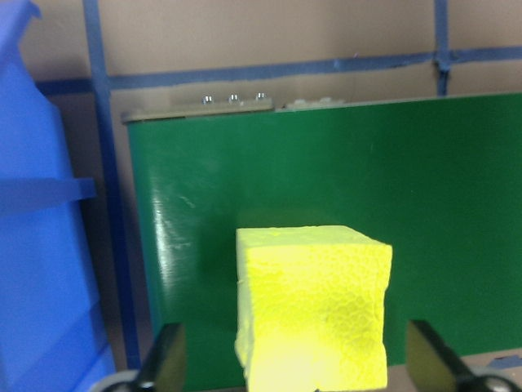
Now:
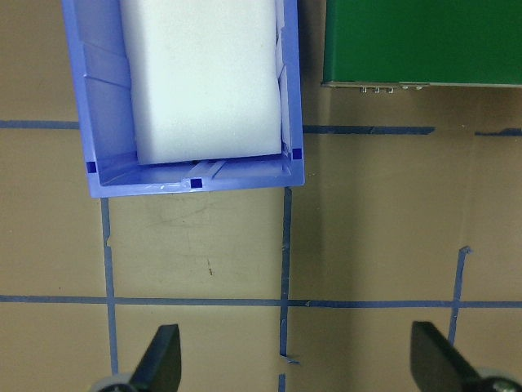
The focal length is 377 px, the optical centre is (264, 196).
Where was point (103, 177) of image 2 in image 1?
out of view
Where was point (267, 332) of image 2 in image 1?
out of view
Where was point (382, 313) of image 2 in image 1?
out of view
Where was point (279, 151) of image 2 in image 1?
out of view
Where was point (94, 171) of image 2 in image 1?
out of view
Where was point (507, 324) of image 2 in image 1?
out of view
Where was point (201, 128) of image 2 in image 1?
out of view
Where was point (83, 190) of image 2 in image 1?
out of view
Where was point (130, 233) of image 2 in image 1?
out of view
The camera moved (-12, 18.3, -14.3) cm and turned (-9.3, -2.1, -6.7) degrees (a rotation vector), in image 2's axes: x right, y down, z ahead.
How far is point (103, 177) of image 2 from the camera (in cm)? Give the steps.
Same point in image 1: out of view, so can't triangulate
Estimated depth ≈ 36.2 cm
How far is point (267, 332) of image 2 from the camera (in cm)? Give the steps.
Same point in image 1: out of view, so can't triangulate
Estimated depth ≈ 53.8 cm
